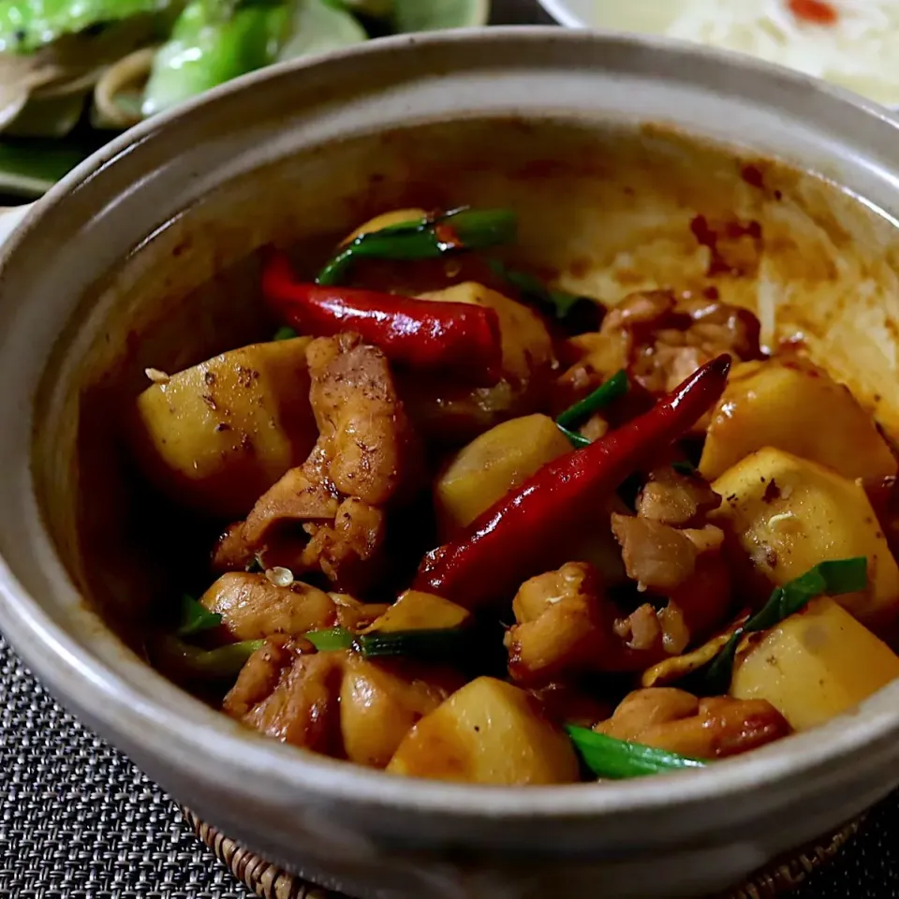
please estimate depth for the chopped scallion at <425, 239>
Use a full sentence.

In camera coordinates, the chopped scallion at <425, 239> has a depth of 379 mm.

29 mm of clearance, enough for the red dried chili pepper at <561, 501>? (yes/no)

yes

Measure the width of the chopped scallion at <425, 239> from the image. Use a full sentence.

To fit around the chopped scallion at <425, 239>, the fingers should spread 10 mm.

Need the red dried chili pepper at <561, 501>'s length. Use a full sentence.

The longest visible dimension of the red dried chili pepper at <561, 501> is 78 mm.

